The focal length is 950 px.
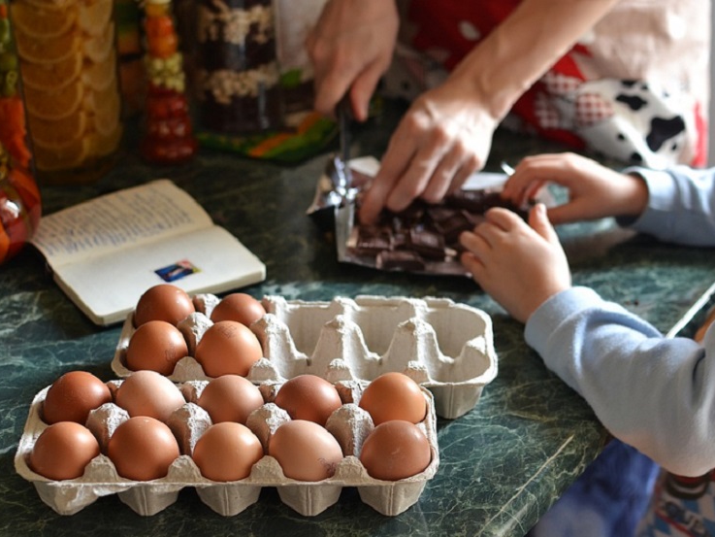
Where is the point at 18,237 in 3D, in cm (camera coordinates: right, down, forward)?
(-45, -4, 126)

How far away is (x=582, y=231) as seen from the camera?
4.73ft

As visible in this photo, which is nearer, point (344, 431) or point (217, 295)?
point (344, 431)

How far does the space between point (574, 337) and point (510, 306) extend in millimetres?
126

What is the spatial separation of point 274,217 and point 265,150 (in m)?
0.23

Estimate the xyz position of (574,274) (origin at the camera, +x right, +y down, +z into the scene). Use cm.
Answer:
(30, 1, 133)

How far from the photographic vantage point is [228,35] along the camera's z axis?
62.6 inches

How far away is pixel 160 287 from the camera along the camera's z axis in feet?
3.55

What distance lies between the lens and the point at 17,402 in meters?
1.03

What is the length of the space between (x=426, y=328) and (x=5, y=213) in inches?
22.7

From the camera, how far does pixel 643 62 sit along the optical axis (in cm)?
158

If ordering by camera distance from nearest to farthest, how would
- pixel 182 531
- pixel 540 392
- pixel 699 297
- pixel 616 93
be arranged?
pixel 182 531
pixel 540 392
pixel 699 297
pixel 616 93

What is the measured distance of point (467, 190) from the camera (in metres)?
1.43

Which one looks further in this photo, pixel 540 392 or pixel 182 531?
pixel 540 392

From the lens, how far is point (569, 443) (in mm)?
1003

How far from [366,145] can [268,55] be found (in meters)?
0.23

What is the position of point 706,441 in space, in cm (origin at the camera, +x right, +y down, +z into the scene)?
(34, 17, 94)

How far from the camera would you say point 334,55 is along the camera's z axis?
155 cm

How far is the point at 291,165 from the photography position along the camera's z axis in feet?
5.28

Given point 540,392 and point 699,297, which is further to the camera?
point 699,297

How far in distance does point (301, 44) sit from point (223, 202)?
0.41m

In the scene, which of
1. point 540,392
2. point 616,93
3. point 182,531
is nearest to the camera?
point 182,531

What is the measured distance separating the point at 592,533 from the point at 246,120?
3.01 feet
